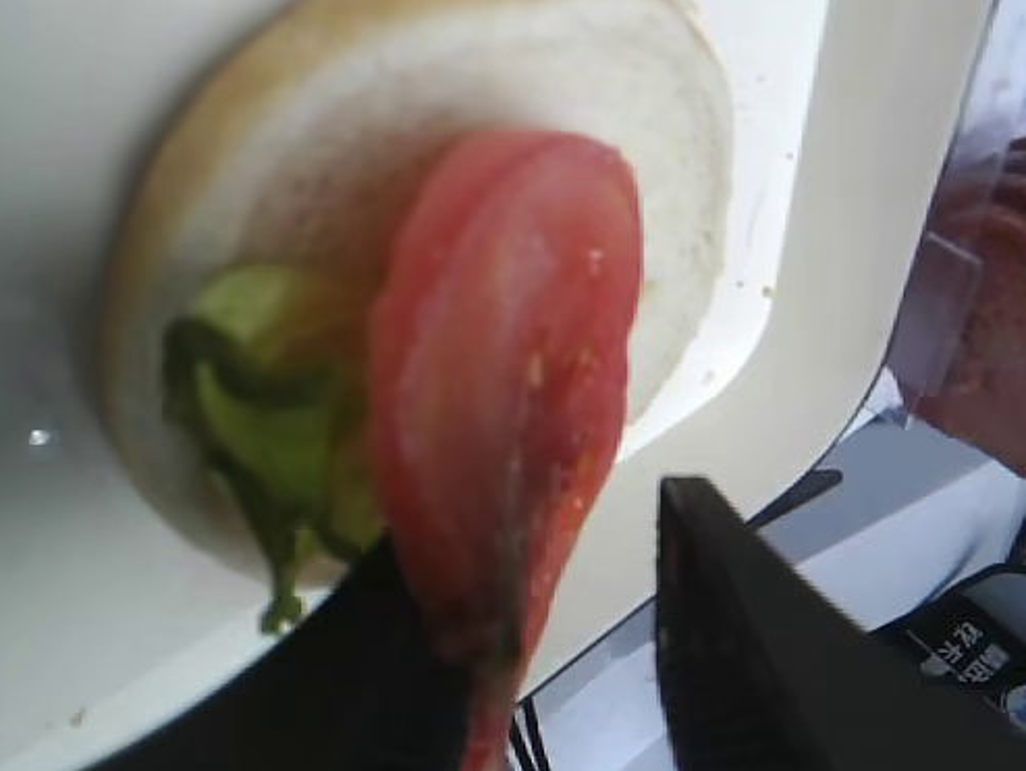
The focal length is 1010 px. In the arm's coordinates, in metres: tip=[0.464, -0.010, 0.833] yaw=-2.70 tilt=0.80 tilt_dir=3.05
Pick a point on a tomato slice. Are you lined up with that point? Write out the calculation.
Tomato slice: pixel (511, 352)
Spot straight below the gripper: (368, 359)
Error right in the picture ~ -0.005 m, ignoring height (the point only appears right of the landing spot because of the viewpoint)
Error up in the picture ~ 0.033 m
Picture right, in the arm's axes = (cos(yaw), sin(yaw)) = (cos(-2.70), sin(-2.70)) = (-0.904, -0.427)
Picture up, in the arm's axes = (-sin(yaw), cos(yaw)) = (0.427, -0.904)
Move = error right * picture right + error up * picture up = -0.005 * (-0.904, -0.427) + 0.033 * (0.427, -0.904) = (0.019, -0.028) m
New position = tip + move = (0.464, -0.010) + (0.019, -0.028) = (0.483, -0.038) m
Length of the move = sqrt(0.019**2 + (-0.028)**2) = 0.034 m
Lined up (within 0.02 m)? 0.034 >= 0.02, so no
